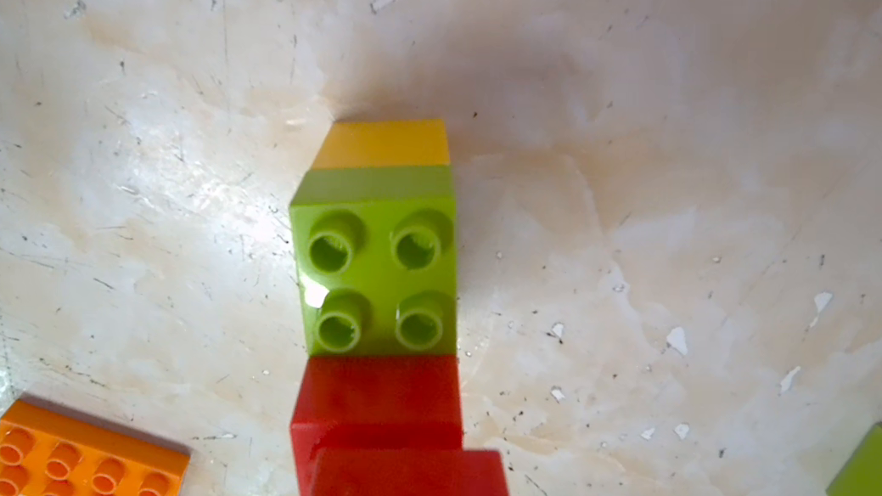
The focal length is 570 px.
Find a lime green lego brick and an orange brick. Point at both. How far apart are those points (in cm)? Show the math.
Lime green lego brick: pixel (373, 221), depth: about 10.9 cm
Orange brick: pixel (85, 468), depth: about 20.0 cm
Offset across the image: about 13.1 cm
Depth offset = 20.0 - 10.9 = 9.1 cm
Straight-line distance = sqrt(offset across the image^2 + depth offset^2) = sqrt(13.1^2 + 9.1^2) = 16.0 cm
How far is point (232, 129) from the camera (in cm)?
16.1
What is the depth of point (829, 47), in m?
0.148
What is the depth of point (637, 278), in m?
0.176
